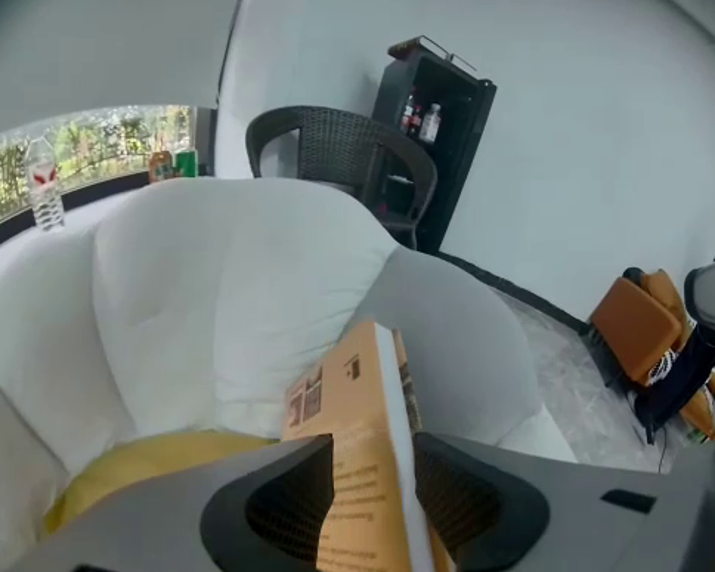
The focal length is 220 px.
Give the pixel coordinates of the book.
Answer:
[349, 387]

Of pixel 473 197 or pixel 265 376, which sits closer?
pixel 265 376

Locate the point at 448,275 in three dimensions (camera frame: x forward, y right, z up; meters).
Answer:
(0.259, 0.110, 0.015)

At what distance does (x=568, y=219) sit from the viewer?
109.6 cm

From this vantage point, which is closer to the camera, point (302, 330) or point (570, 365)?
point (302, 330)

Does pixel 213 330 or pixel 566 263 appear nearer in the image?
pixel 213 330

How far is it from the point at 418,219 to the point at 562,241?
1.29 metres

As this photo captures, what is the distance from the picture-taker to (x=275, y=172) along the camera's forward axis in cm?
74.3

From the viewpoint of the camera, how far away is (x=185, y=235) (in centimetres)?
26.4

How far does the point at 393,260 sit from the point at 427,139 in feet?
3.10

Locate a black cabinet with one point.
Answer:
[426, 101]

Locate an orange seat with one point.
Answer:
[637, 321]

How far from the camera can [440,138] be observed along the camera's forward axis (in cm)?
97.9

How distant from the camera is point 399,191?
117.0cm

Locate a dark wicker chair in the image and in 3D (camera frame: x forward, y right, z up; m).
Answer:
(349,151), at (0.768, -0.035, 0.487)

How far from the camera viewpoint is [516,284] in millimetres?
1397

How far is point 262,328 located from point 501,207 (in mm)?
1588

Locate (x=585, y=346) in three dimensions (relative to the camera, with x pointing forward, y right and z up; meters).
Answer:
(1.054, 1.577, -0.358)

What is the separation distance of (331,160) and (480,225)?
1122 mm

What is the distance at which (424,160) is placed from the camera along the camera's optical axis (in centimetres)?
67.8

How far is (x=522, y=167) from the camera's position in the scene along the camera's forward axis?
1.15m
